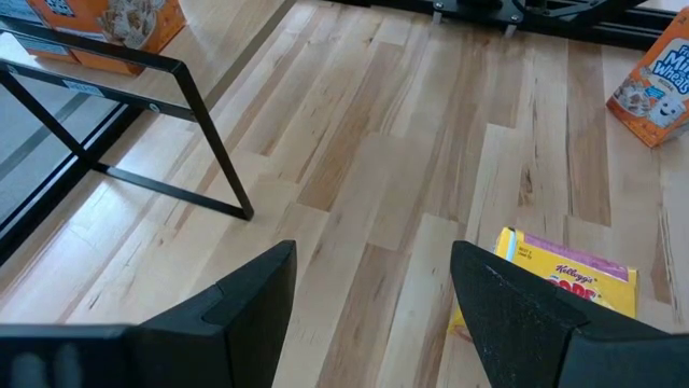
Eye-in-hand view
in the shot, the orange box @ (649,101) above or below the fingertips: above
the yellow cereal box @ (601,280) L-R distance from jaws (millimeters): right by 124
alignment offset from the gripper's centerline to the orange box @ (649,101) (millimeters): right by 317 / up by 25
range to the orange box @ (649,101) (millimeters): 373
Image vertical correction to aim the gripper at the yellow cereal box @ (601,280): down
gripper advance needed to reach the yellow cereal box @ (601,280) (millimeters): 60
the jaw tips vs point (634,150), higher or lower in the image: lower
